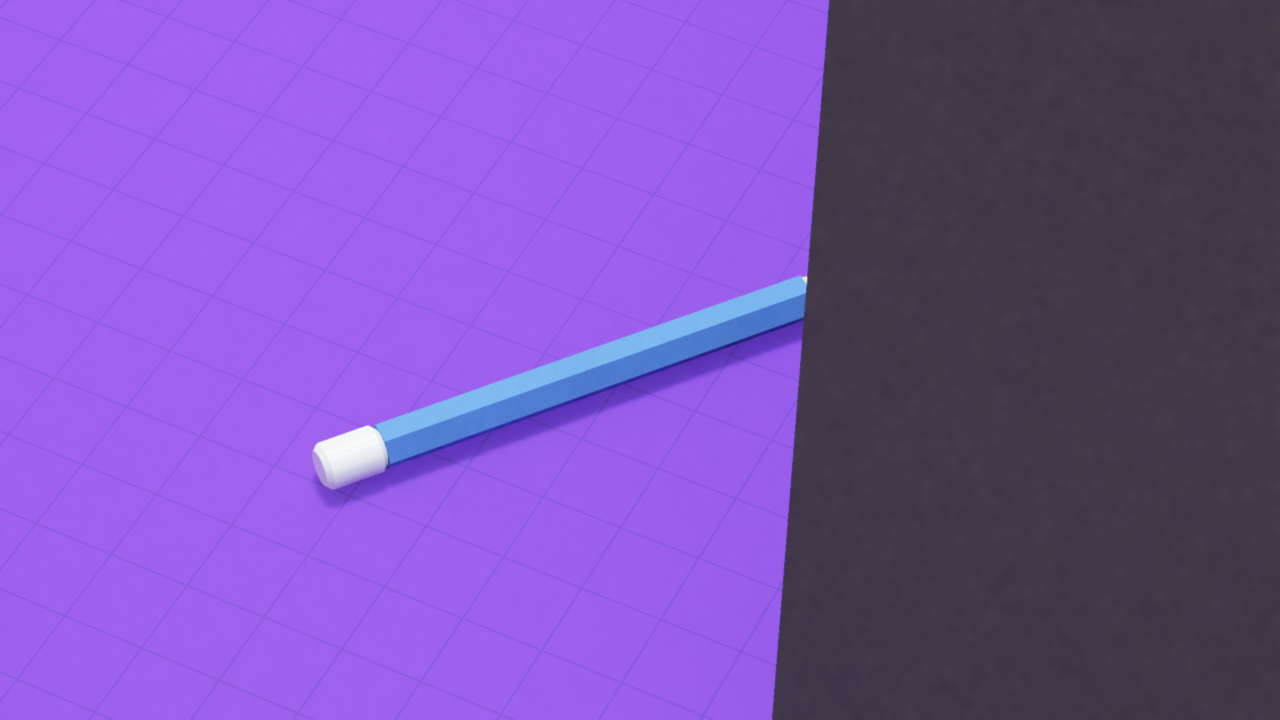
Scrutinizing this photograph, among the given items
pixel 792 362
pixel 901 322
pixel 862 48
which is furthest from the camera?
pixel 792 362

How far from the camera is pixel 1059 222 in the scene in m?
0.49

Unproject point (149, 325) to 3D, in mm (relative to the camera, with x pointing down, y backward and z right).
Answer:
(-6, -684, -86)

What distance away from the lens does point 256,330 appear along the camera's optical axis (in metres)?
0.68

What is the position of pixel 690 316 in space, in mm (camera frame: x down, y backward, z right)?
(-8, -678, 9)

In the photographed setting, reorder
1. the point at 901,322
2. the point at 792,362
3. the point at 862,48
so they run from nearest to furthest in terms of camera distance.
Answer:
the point at 862,48, the point at 901,322, the point at 792,362

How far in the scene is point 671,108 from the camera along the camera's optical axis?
723mm

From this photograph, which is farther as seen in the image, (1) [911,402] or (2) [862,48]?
(1) [911,402]

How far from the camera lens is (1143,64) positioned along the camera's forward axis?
1.530ft

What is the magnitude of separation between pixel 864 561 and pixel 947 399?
41 millimetres

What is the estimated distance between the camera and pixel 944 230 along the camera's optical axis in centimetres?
50.1

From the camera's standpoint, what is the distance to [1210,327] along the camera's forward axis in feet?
1.62

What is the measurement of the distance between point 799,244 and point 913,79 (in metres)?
0.22

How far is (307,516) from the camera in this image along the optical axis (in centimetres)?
65.6

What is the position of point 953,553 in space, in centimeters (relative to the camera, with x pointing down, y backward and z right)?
(2.7, -54.6, 4.4)

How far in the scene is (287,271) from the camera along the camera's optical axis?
2.275 feet

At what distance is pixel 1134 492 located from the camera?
1.708ft

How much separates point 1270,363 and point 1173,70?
0.156ft

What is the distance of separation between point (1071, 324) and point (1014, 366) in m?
0.01

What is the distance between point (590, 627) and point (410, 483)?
4.3cm

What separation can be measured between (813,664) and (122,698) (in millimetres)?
122

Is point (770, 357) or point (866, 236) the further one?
point (770, 357)
